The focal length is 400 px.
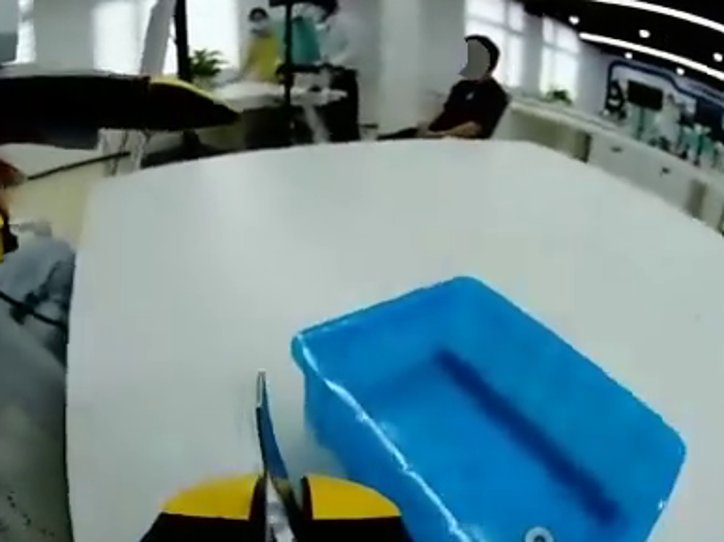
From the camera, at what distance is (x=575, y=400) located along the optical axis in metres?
0.174

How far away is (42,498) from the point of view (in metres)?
0.126

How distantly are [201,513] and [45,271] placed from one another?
2.406ft

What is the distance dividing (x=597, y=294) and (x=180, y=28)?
0.923 metres

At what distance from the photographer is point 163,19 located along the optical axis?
2.121 feet

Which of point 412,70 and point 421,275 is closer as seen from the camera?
point 421,275

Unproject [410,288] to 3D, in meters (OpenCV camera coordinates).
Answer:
(0.040, 0.014, 0.319)

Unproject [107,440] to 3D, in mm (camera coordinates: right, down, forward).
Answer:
(-128, 90, 160)

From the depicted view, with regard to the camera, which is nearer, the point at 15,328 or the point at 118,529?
the point at 118,529

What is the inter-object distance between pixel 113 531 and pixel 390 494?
0.121 metres

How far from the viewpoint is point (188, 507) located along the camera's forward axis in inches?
2.75

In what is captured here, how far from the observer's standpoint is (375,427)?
0.132m

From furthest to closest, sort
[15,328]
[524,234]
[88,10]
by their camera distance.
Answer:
1. [88,10]
2. [524,234]
3. [15,328]

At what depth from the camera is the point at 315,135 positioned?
2246mm

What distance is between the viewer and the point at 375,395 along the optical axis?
210 millimetres

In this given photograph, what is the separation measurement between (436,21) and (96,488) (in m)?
4.266

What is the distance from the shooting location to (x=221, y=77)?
10.249ft

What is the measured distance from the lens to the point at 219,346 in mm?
237

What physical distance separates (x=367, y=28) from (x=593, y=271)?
4.680 metres

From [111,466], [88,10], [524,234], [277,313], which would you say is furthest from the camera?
[88,10]

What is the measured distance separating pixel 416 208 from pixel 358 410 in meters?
0.374

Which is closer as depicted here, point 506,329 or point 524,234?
point 506,329

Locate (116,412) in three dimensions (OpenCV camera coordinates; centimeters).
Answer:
(-13.3, 8.0, 17.8)
